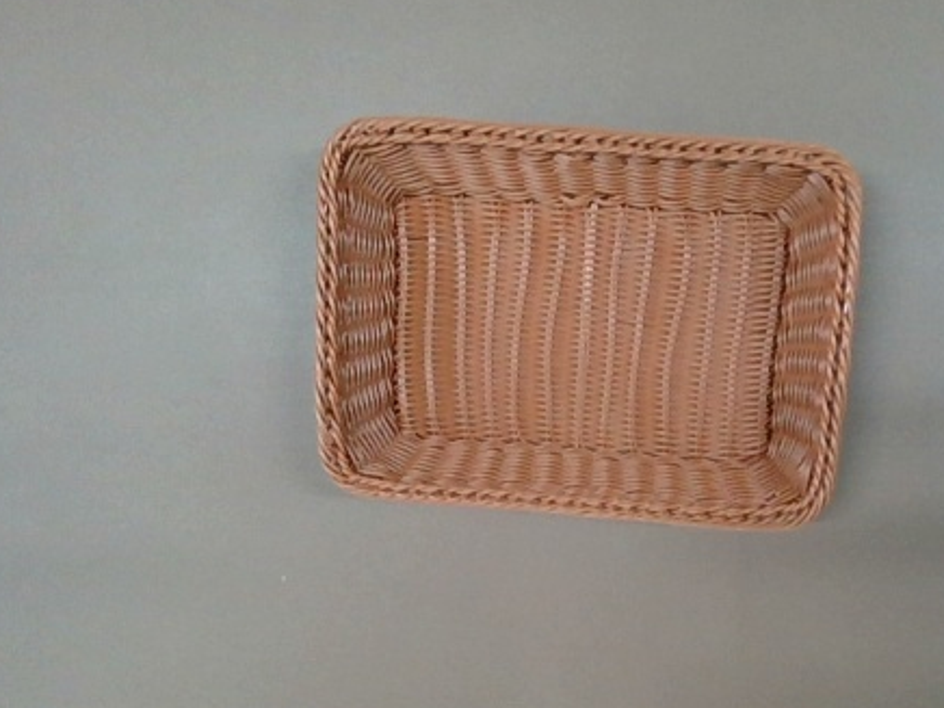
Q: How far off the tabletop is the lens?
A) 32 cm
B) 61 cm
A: B) 61 cm
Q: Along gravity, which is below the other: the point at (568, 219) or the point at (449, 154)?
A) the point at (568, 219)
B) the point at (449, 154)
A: A) the point at (568, 219)
